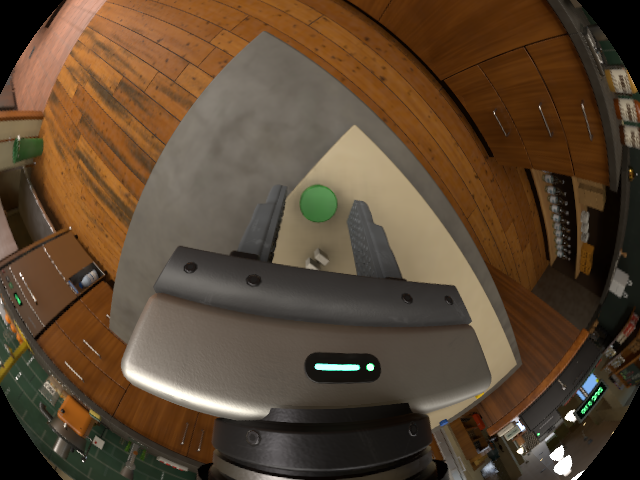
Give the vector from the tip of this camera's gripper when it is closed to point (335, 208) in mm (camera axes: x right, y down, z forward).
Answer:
(13, 1, 13)

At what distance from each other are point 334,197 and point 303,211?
2.6cm

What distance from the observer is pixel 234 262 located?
2.46 inches

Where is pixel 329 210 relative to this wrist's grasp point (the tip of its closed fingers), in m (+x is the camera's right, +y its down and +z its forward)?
(0.008, 0.003, 0.013)

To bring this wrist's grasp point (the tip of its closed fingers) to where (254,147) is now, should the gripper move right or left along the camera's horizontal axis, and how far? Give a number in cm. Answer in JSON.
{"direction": "left", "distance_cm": 5.5}

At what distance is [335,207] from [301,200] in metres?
0.03

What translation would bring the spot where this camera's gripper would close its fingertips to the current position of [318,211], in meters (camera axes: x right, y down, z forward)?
(0.000, 0.004, 0.012)

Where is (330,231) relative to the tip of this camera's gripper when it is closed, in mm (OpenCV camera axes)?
(10, 18, 34)

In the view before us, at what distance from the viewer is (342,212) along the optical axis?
180 millimetres

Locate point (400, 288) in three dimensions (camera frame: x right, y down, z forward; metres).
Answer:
(0.028, 0.017, 0.070)

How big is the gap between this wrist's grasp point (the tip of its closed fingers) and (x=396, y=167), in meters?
0.08

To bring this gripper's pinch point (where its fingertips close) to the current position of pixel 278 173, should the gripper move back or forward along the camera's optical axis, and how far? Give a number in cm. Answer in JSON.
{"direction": "forward", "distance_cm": 2.2}

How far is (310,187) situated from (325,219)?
0.03m

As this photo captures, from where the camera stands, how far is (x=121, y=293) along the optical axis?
0.20 metres

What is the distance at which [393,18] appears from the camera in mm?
549

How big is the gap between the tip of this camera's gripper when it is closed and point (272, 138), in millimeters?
72

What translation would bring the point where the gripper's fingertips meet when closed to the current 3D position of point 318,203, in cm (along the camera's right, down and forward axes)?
(0.0, -0.2, 1.0)

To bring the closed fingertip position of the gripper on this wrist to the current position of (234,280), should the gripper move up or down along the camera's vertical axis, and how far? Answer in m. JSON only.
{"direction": "down", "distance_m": 0.037}

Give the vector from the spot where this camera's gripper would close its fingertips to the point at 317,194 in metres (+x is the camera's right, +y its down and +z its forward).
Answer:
(-0.001, -0.009, 0.008)

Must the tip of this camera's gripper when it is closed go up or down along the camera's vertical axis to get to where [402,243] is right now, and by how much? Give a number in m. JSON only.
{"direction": "down", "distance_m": 0.029}
